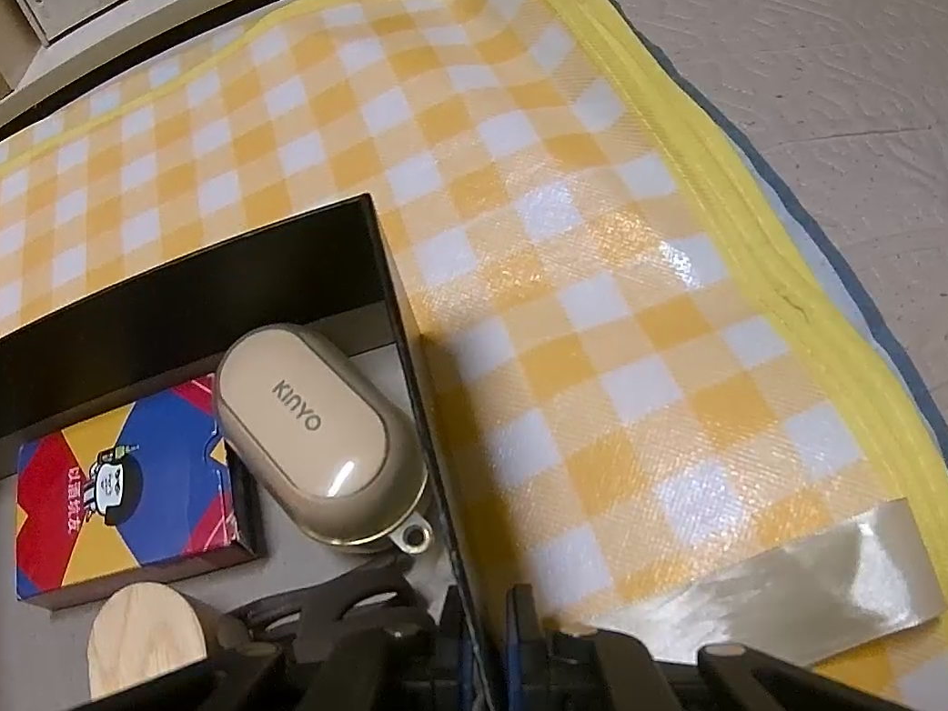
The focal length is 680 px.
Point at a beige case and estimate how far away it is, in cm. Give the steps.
Position in the image: (335, 453)
Edges: (273, 494), (385, 398)
Size in the image = sqrt((385 - 273)^2 + (494 - 398)^2) = 148 px
Real size ≈ 3.8 cm
Depth = focal length * real size / size in the image = 680 * 3.8 / 148 = 17.5 cm
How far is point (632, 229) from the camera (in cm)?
21.6
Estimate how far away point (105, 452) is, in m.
0.196
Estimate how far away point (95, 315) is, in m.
0.171
